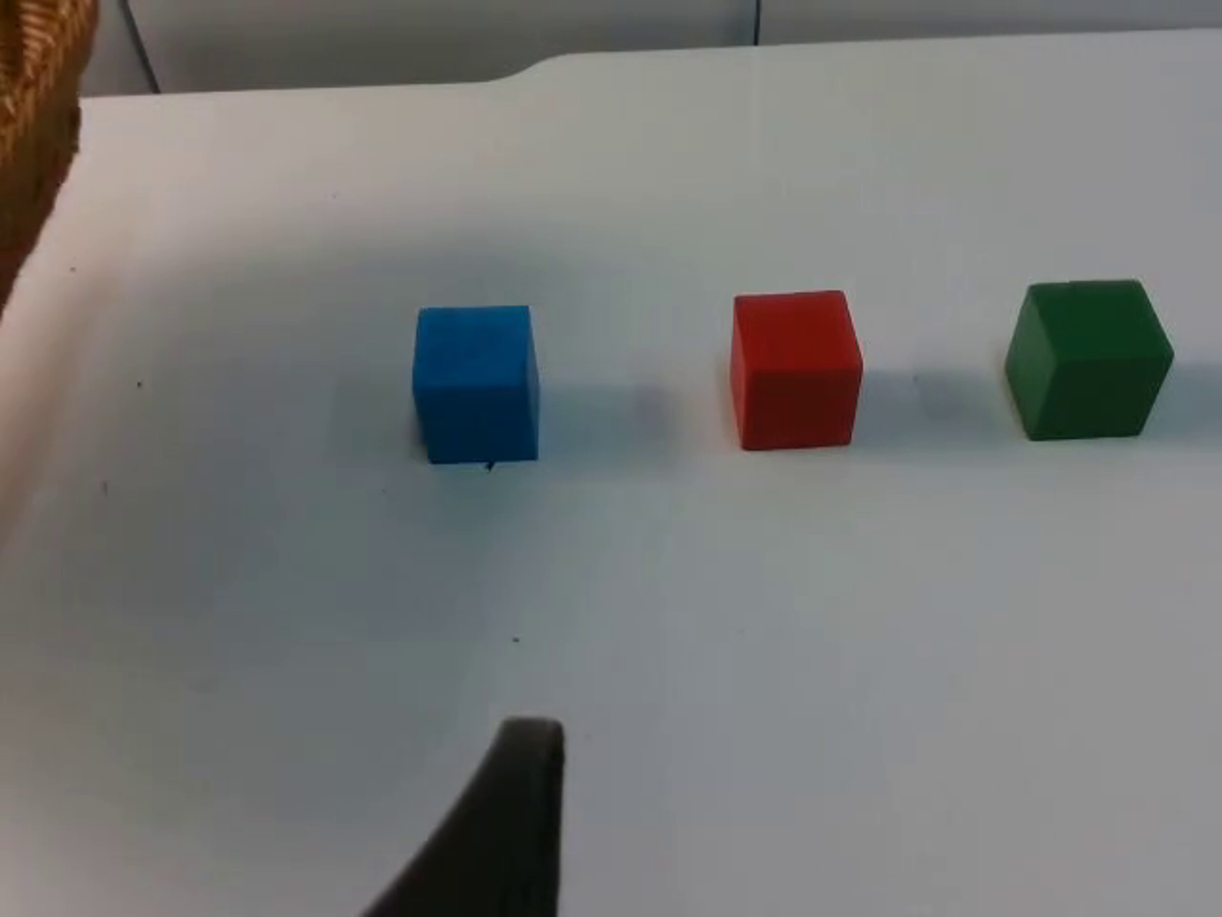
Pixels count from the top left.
1. To get the green cube at 1089,362 out of the picture by the shortest sideways route, do I slide it left or right?
A. right B. left
A.
2. To wedge a folded napkin into the gap between the blue cube at 472,373 and the green cube at 1089,362, which side of the green cube at 1089,362 should it go against, from the camera's view: left or right?
A. left B. right
A.
3. In image pixel coordinates, with x growing rightward, does the blue cube at 472,373 have a smaller x value than the plain red cube at 795,362?
A. yes B. no
A.
